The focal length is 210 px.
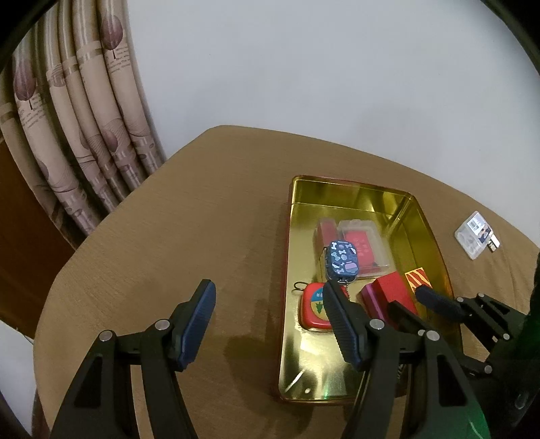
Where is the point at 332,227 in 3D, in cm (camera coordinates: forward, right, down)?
(23.4, 7.5, 0.3)

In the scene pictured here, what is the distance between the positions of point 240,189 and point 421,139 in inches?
14.50

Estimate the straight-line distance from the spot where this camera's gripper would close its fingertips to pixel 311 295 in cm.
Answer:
6.9

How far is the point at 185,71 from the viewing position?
396mm

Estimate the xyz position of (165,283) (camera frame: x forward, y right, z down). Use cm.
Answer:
(21.0, -11.6, 6.6)

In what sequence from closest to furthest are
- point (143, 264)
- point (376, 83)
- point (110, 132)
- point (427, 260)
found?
point (427, 260), point (143, 264), point (376, 83), point (110, 132)

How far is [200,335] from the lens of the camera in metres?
0.083

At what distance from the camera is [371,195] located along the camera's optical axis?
0.252m

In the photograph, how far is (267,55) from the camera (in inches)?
12.53

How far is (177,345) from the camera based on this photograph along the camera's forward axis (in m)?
0.064

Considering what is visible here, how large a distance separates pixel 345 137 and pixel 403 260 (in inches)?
11.21

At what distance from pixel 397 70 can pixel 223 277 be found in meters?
0.436

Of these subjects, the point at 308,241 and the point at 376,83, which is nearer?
the point at 308,241

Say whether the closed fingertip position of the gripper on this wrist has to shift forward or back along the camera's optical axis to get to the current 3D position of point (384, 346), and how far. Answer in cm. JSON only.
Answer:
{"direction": "back", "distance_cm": 7.2}

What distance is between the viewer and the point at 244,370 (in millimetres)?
155

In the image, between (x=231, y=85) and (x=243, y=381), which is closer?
(x=243, y=381)

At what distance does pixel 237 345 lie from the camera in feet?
0.560

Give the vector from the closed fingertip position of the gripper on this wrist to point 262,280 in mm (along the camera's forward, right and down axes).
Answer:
(85, -6, 24)

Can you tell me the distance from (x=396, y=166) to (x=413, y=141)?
0.070 metres

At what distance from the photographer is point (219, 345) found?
17.0 centimetres

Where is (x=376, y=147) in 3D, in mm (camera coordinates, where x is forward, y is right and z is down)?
(372, 227, -164)

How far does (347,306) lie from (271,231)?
0.177 metres

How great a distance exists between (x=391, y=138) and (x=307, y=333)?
15.30 inches

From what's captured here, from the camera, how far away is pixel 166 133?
1.957ft

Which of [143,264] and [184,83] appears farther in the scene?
[184,83]

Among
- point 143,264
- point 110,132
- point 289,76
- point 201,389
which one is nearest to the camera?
point 201,389

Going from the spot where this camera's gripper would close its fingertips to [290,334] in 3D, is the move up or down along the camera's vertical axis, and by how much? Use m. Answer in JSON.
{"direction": "down", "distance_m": 0.067}
